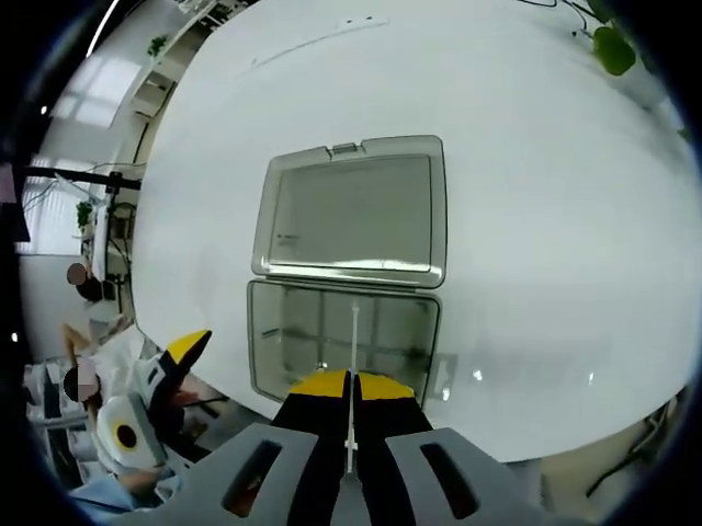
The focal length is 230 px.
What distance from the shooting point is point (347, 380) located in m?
0.099

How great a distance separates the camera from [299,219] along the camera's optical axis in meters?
0.194

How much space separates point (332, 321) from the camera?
0.209 metres

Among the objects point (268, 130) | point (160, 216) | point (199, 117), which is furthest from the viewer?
point (160, 216)

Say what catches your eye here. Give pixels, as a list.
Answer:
- clear divider (353, 328)

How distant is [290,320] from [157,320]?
0.401 meters

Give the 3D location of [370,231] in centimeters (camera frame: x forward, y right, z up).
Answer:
(17.2, 1.4, 2.7)

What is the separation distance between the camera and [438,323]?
17.4 cm

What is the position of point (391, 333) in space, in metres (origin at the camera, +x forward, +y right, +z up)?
(0.190, 0.033, -0.056)

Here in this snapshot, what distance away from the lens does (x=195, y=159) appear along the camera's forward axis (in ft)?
1.029

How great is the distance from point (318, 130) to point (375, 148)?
0.091 meters

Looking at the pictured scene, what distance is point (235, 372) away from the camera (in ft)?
0.872

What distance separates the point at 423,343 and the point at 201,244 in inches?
12.57

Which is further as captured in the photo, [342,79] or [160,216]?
[160,216]

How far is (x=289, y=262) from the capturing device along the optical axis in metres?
0.192

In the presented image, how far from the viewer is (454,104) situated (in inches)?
6.53

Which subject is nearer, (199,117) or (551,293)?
(551,293)

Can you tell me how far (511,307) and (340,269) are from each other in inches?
5.62
